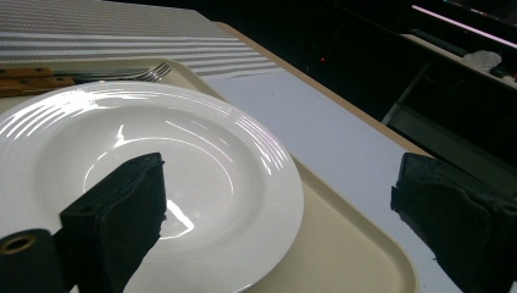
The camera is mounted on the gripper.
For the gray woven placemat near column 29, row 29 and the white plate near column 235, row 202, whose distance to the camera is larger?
The gray woven placemat
